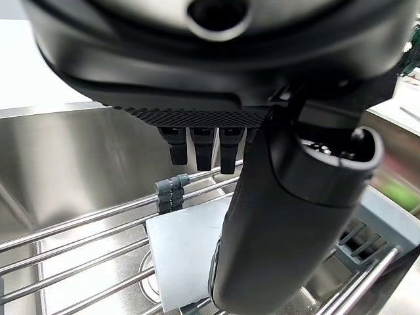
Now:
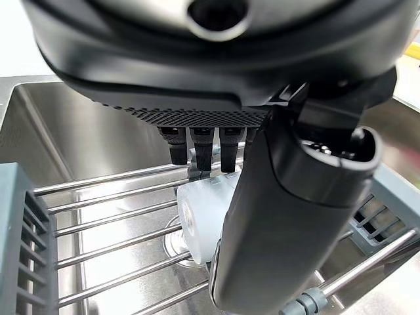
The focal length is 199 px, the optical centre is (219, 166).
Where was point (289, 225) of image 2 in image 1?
on the gripper
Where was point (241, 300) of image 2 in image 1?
moved
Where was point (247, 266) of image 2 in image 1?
on the gripper
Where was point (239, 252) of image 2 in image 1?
on the gripper
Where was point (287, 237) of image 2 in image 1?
on the gripper
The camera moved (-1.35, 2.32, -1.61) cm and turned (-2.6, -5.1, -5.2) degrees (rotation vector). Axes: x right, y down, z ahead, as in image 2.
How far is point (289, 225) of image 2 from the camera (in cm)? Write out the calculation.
Same point in image 1: it moves with the camera, so can't triangulate
Estimated depth ≈ 6.4 cm
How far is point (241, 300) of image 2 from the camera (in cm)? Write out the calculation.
Same point in image 1: it moved, so can't triangulate
Estimated depth ≈ 9.4 cm
